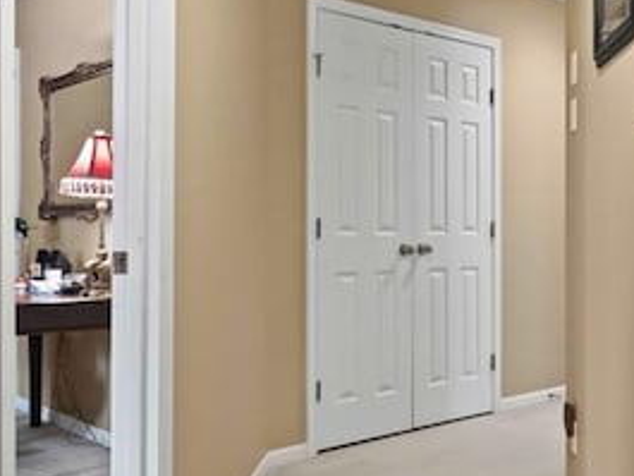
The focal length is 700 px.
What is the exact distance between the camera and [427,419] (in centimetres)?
354

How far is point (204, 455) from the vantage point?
2.18m

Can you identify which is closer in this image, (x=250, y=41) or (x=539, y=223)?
(x=250, y=41)

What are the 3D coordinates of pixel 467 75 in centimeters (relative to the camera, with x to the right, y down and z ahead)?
(82, -87, 367)

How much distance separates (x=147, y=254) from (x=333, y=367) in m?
1.66

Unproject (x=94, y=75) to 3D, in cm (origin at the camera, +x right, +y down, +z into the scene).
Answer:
(-105, -79, 354)

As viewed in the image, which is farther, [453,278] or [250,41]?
[453,278]

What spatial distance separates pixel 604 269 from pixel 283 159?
61.7 inches

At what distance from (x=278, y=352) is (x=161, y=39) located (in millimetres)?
1660

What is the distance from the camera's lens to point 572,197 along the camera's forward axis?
2.37m

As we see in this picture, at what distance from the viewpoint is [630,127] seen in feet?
5.77

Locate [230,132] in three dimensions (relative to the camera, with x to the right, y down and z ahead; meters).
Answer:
(-0.28, -0.37, 2.48)

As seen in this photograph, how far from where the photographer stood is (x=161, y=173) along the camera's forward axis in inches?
71.0

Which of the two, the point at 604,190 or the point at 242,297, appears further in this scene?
the point at 242,297

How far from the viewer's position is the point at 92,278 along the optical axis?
353 cm

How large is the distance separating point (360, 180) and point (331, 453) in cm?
127

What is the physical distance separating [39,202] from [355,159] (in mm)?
1739

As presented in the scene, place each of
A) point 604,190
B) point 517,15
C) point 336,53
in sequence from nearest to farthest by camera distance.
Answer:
1. point 604,190
2. point 336,53
3. point 517,15

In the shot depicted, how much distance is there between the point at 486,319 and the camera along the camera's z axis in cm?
376

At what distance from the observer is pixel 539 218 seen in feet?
13.0

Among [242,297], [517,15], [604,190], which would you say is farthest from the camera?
[517,15]

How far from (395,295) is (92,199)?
60.0 inches

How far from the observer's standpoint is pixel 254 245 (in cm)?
285
